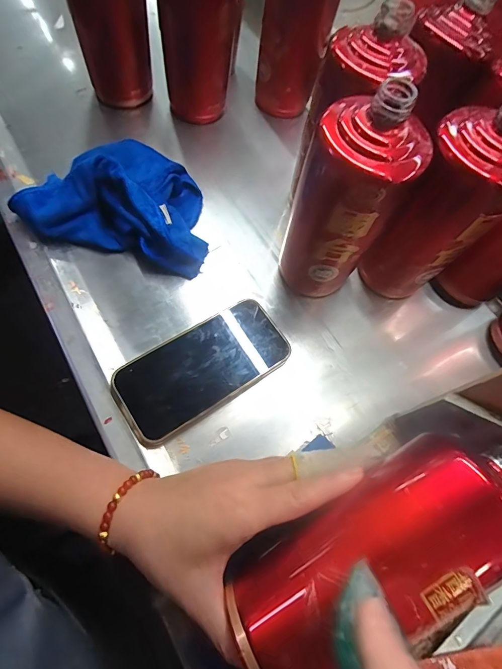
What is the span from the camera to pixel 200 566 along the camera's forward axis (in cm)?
21.8

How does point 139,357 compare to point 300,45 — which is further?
point 300,45

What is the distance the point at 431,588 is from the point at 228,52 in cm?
52.4

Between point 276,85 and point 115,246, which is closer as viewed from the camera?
point 115,246

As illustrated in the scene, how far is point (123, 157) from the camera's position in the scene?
0.409m

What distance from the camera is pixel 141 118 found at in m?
0.482

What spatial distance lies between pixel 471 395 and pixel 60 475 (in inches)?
11.66

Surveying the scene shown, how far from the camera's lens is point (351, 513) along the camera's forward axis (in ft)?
0.736

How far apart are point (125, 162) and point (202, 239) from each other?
122 mm

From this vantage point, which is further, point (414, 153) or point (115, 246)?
point (115, 246)

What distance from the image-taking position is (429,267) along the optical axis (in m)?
0.346

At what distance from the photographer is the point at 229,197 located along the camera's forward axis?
0.445 metres

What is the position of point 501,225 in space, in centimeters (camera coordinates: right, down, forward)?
(23.3, -10.1, 33.8)

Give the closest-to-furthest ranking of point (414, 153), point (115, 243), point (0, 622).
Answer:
point (0, 622) < point (414, 153) < point (115, 243)

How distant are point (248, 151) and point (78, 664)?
1.659ft

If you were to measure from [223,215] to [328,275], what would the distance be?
0.154 metres

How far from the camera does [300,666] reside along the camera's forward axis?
0.186 m

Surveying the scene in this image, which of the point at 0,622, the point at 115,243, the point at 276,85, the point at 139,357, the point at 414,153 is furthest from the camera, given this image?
the point at 276,85

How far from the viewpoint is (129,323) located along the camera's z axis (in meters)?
0.362

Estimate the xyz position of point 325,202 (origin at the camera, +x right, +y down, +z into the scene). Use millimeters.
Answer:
(58, -102, 281)

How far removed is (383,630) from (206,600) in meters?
0.112

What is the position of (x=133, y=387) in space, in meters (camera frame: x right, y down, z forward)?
(-0.105, 0.047, 0.323)

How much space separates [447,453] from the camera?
0.224m
